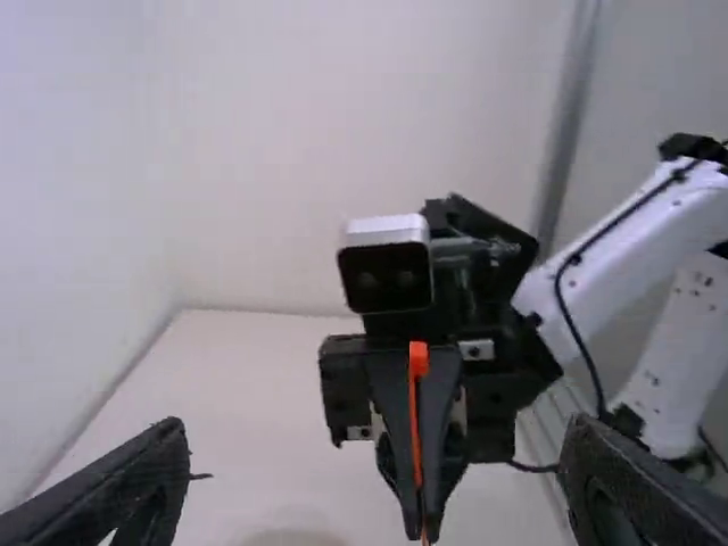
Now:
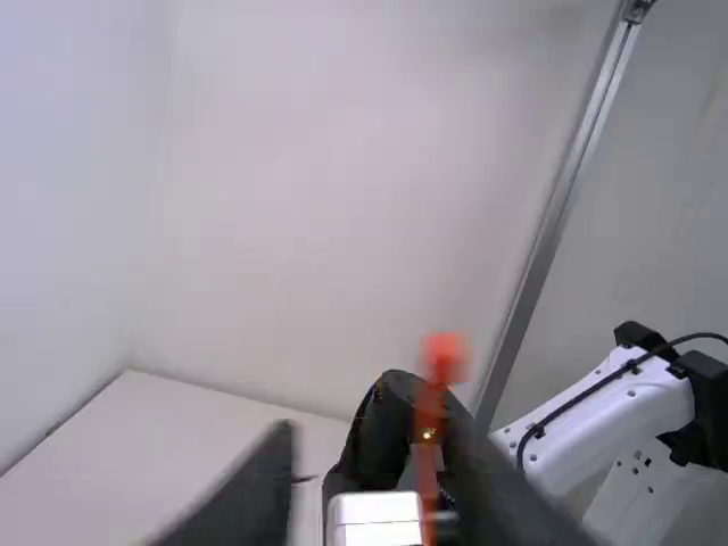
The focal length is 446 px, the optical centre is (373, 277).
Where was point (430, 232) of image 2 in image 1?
[444, 103]
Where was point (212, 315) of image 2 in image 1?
[243, 241]
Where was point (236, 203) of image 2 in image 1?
[235, 119]
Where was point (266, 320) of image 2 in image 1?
[297, 234]
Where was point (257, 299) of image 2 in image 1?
[283, 215]
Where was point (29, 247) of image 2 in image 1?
[44, 202]
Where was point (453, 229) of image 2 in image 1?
[468, 94]
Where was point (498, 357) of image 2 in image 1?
[539, 222]
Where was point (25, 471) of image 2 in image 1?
[115, 407]
